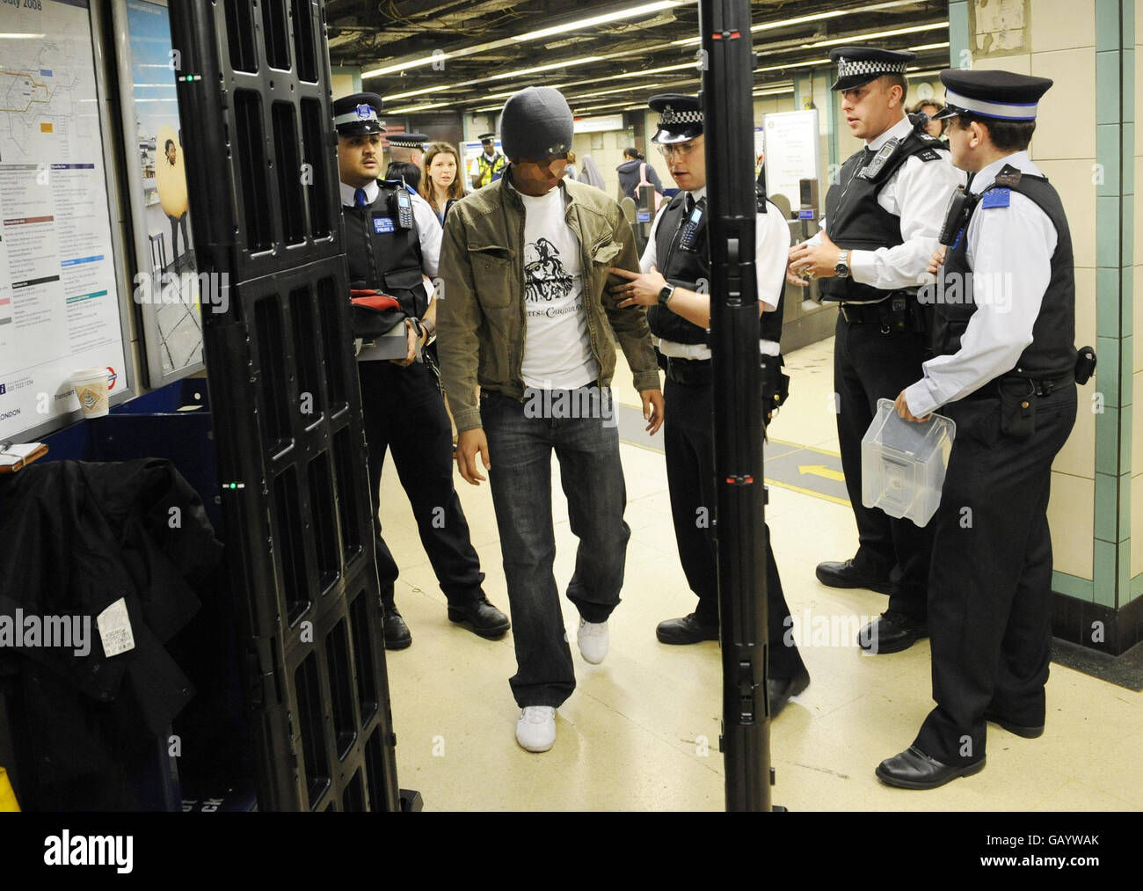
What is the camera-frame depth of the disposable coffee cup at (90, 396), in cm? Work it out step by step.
Edges: (90, 369), (90, 418)
True span parallel to the image plane ≈ 12.7 cm
Span in the image = 418 - 369 = 49 px
Focal length ≈ 1000 px
Depth = focal length × true span / span in the image = 1000 × 12.7 / 49 = 259.2 cm
